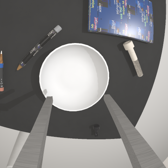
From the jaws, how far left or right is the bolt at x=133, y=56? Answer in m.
Roughly 0.143 m right.
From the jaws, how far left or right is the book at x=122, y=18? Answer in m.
Roughly 0.110 m right.
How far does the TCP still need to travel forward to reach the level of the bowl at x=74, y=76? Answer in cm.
12.1 cm in the pointing direction.
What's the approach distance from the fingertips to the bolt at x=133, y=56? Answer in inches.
Around 4.9 in forward.
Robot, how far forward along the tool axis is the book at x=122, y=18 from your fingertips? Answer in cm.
The book at x=122, y=18: 13.3 cm.
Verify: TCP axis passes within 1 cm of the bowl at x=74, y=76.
no
